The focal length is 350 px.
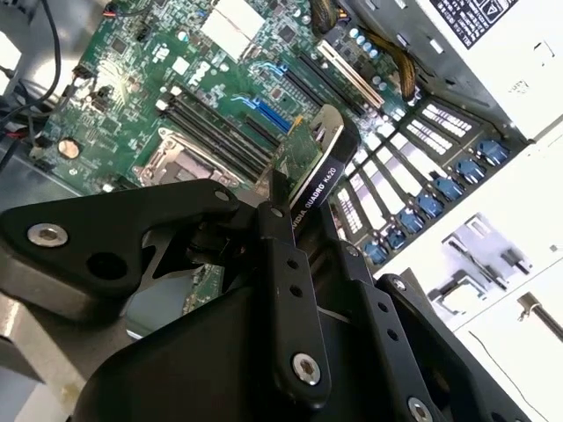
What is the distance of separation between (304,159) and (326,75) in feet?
0.760

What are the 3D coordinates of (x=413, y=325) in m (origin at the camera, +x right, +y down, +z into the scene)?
(0.038, 0.033, 0.100)

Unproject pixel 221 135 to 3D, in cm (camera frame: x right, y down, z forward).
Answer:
(-6.3, -7.9, 36.8)

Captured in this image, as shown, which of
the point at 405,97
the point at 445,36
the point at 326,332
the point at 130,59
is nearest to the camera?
the point at 326,332

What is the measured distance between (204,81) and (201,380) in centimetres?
32.7

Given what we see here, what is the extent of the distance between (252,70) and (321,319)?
30.4 cm

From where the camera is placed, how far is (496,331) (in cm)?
63.2

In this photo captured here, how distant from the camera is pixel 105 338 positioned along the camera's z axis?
0.066m

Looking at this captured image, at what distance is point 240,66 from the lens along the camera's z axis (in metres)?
0.337

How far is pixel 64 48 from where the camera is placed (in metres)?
0.332

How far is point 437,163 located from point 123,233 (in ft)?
0.895

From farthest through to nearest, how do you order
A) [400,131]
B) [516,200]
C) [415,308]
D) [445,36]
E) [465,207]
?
[516,200] > [400,131] > [465,207] > [445,36] > [415,308]

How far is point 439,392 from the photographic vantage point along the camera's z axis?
8.5 cm

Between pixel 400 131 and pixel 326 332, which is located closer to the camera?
pixel 326 332

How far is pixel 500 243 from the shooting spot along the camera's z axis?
18.72 inches

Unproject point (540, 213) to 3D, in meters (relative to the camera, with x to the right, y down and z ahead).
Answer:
(0.349, 0.004, 0.463)

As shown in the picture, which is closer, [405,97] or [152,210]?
[152,210]

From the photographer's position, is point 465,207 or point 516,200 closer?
point 465,207

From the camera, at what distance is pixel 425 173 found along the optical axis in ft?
0.971

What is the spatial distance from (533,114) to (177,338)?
25.8 centimetres

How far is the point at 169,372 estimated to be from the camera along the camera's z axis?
0.200 ft

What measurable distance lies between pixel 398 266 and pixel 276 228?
0.197 metres

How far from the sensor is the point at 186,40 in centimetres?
32.4
